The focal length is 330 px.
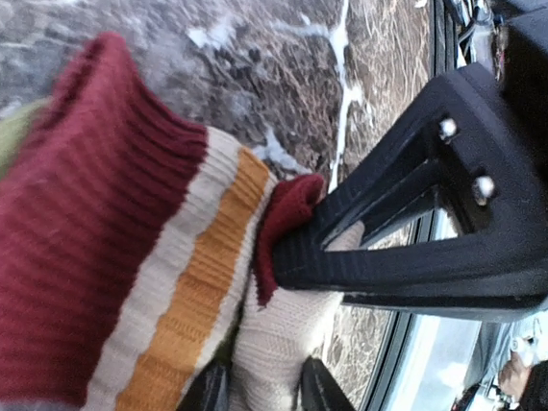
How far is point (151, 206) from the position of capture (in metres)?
0.077

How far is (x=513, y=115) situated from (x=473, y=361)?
37.18 inches

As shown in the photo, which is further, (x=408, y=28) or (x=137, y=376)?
(x=408, y=28)

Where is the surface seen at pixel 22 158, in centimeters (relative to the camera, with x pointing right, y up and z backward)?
(-5.2, 0.9, -5.4)

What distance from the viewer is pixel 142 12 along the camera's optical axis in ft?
0.246

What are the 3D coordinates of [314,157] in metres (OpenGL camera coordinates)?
(0.016, 0.019, -0.131)

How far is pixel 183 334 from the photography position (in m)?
0.084

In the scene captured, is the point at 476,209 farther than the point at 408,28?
No

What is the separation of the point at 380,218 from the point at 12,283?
3.98 inches

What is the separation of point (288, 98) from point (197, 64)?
0.039 meters

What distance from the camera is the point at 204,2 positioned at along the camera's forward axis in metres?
0.088

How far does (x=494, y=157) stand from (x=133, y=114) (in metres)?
0.087

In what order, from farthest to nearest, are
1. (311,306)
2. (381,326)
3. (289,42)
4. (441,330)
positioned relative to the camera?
(441,330) → (381,326) → (289,42) → (311,306)

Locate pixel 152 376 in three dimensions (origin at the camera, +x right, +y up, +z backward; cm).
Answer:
(-3.3, -4.8, -7.8)

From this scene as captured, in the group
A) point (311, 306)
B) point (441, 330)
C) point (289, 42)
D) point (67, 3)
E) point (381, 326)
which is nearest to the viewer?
point (67, 3)

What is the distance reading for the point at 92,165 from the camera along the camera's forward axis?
0.208 feet

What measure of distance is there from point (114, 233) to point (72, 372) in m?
0.038

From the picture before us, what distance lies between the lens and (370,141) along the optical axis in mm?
161

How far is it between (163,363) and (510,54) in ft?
0.394

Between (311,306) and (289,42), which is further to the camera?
(289,42)

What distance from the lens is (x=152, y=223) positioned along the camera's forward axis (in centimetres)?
7.8

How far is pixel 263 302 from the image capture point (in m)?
0.095

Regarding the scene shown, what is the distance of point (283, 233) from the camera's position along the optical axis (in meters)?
0.101
